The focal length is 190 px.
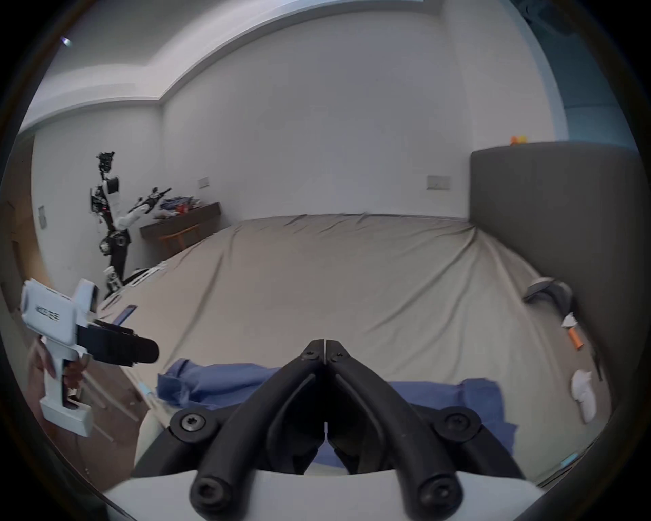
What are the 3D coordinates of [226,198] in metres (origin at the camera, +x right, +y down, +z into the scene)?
(-0.993, -0.627, 1.703)

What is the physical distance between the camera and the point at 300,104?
1145mm

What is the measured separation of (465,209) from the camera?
114.5cm

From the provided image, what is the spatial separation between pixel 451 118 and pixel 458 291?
4.113 ft

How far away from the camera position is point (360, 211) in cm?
140.3

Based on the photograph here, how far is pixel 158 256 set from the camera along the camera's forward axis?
1.580 metres

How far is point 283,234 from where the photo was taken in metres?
1.149

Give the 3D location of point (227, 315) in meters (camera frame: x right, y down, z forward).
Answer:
(-0.279, 0.154, 0.485)

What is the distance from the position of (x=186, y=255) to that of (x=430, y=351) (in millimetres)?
1319

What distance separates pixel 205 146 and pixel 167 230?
0.939m

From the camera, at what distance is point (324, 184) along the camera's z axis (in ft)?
4.559

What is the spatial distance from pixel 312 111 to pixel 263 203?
87.9 cm

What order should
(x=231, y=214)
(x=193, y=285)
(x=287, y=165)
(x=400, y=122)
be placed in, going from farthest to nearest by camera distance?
(x=231, y=214)
(x=287, y=165)
(x=400, y=122)
(x=193, y=285)

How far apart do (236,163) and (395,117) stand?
54.69 inches

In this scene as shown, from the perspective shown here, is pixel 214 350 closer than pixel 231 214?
Yes

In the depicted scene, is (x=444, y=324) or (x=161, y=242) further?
(x=161, y=242)

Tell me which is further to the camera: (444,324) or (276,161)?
(276,161)

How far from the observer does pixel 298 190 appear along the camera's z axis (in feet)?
4.821

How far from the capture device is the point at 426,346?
0.330m

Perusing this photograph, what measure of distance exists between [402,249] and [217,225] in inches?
72.35

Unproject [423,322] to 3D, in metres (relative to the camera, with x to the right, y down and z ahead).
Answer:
(0.224, 0.141, 0.391)

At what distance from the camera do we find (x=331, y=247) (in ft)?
2.852

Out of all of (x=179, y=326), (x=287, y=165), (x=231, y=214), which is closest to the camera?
(x=179, y=326)
